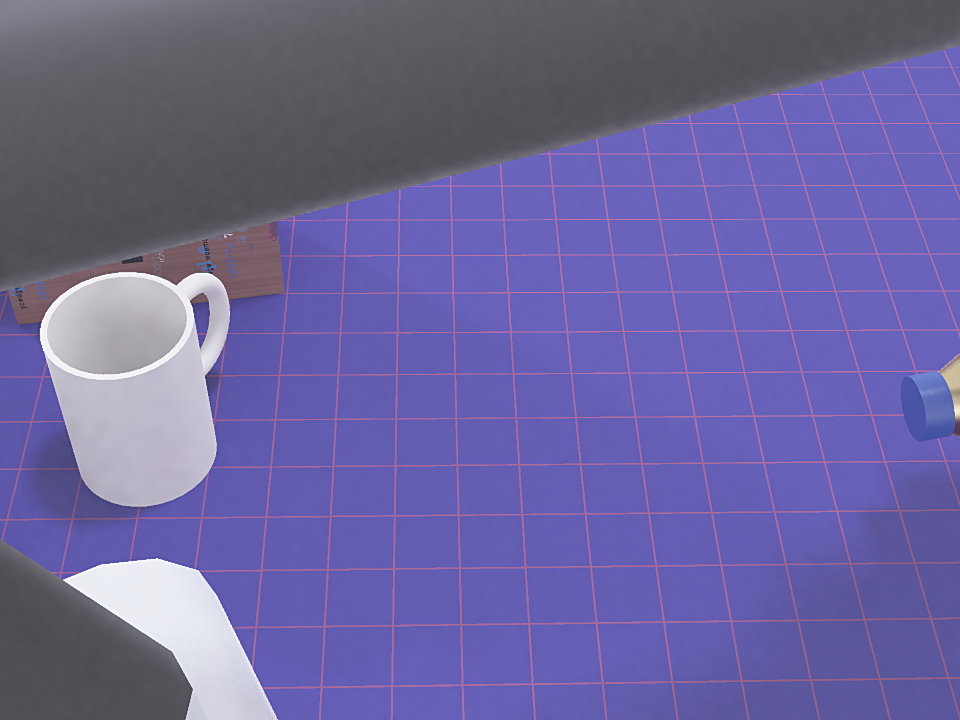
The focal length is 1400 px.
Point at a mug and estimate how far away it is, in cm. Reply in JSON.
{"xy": [150, 407], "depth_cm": 63.3}
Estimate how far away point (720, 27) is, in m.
0.31
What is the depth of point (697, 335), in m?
0.77
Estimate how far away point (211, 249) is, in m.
0.75
